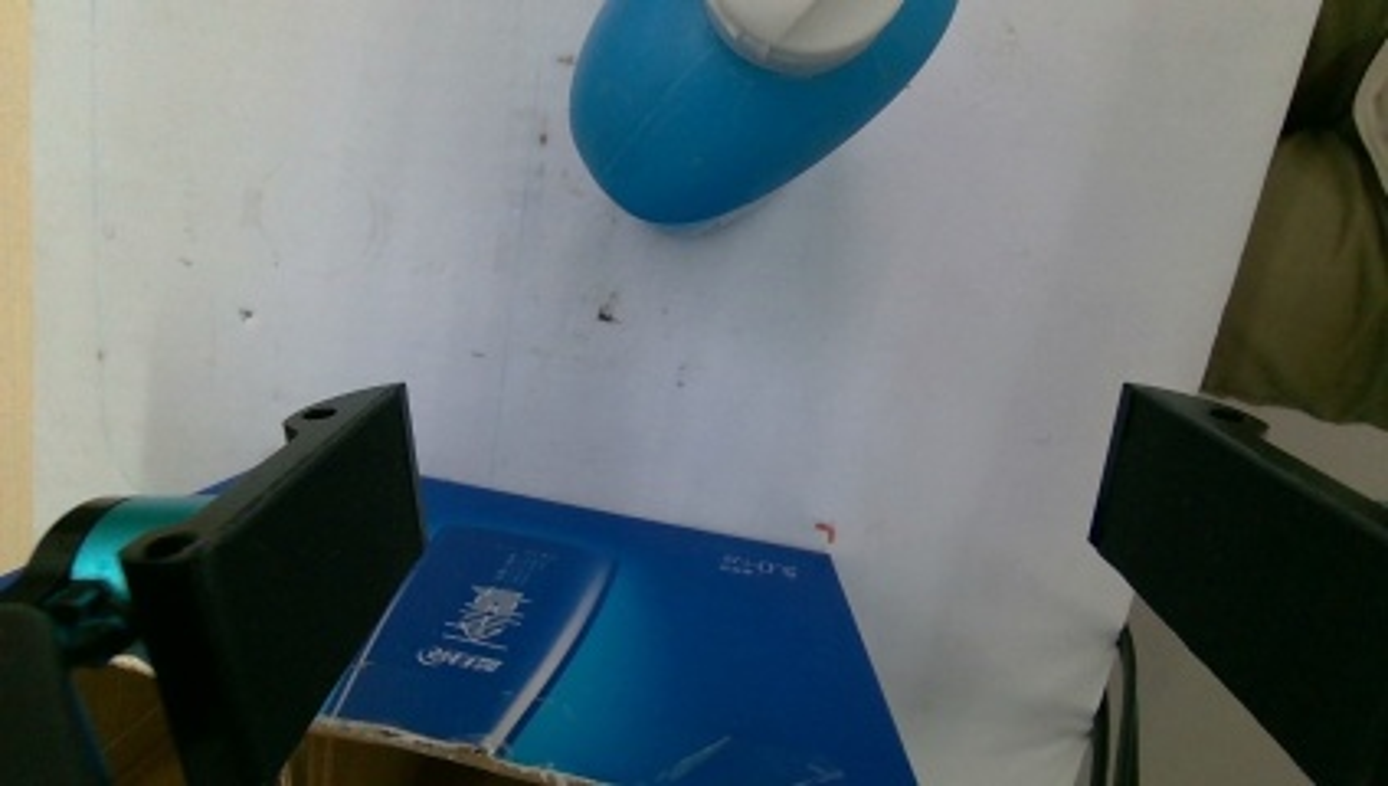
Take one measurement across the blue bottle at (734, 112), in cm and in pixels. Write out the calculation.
Actual size ≈ 6.1 cm
Edge pixels: (571, 112), (878, 112)
Apparent size = 878 − 571 = 307 px
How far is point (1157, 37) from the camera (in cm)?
27.9
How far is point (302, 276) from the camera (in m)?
0.300
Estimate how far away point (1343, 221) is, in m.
0.410
